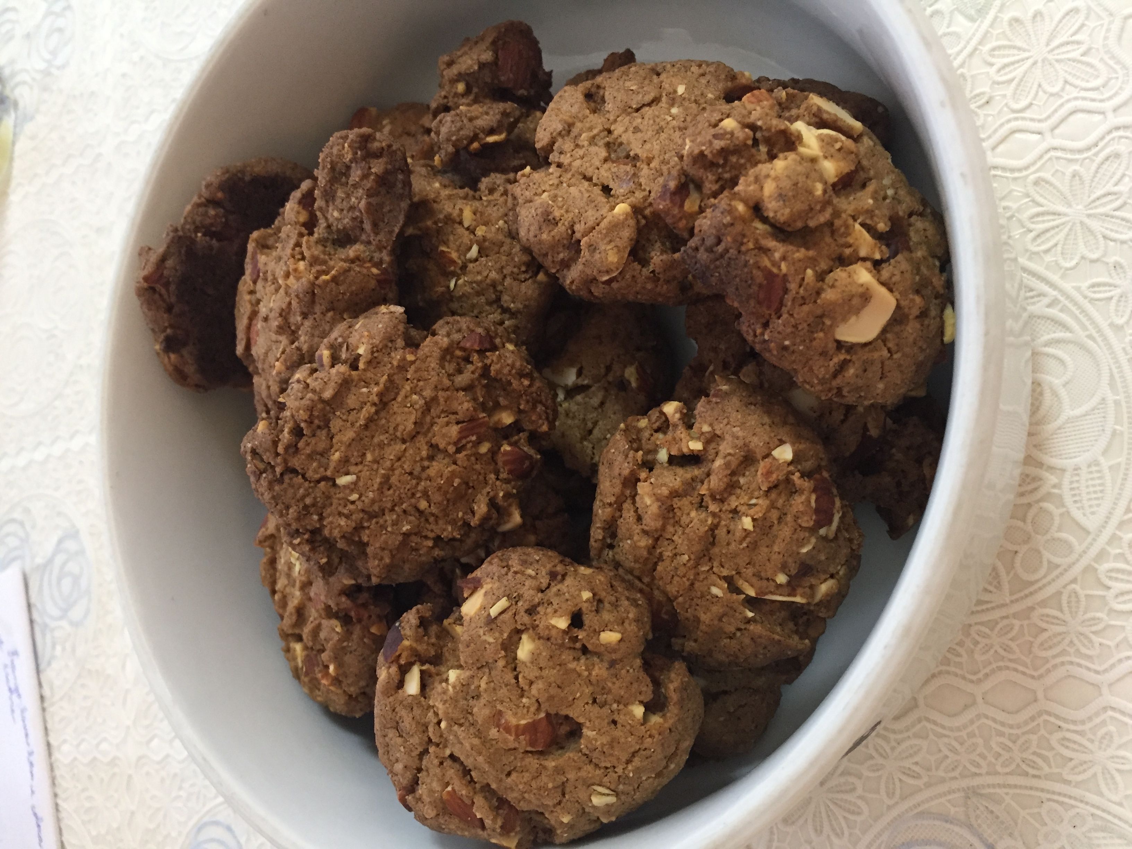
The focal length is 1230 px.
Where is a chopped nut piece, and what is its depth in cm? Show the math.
Location: (869, 314)
Edge pixels: (855, 343), (878, 281)
Apparent span = sqrt((878 - 855)^2 + (343 - 281)^2) = 66 px
Real span ≈ 1.3 cm
Depth = focal length * real span / apparent span = 1230 * 1.3 / 66 = 24.2 cm
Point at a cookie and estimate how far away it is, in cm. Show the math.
Location: (822, 250)
Edge pixels: (745, 96), (899, 400)
Apparent span = sqrt((899 - 745)^2 + (400 - 96)^2) = 341 px
Real span ≈ 6.7 cm
Depth = focal length * real span / apparent span = 1230 * 6.7 / 341 = 24.2 cm
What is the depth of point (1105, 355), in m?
0.272
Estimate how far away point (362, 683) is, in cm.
30.5
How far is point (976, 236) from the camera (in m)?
0.222
